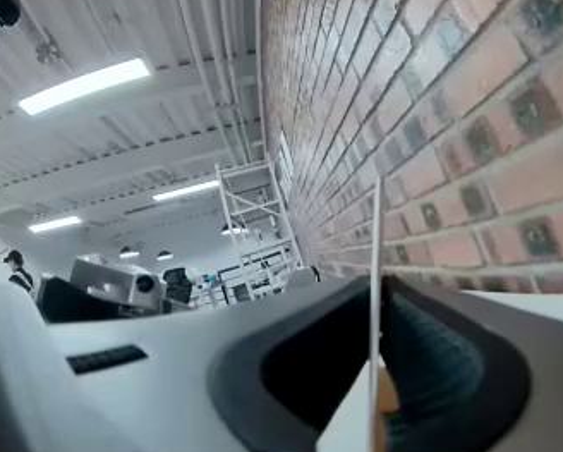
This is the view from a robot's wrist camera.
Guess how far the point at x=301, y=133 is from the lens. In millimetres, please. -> about 1071 millimetres
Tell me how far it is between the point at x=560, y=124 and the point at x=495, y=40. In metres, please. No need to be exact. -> about 0.10 metres
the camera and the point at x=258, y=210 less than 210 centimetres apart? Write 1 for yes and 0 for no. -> 0
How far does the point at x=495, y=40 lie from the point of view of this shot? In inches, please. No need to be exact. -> about 5 inches
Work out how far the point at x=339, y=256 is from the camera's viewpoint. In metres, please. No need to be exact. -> about 1.10 metres
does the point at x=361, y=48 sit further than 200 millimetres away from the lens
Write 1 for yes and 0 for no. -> 1
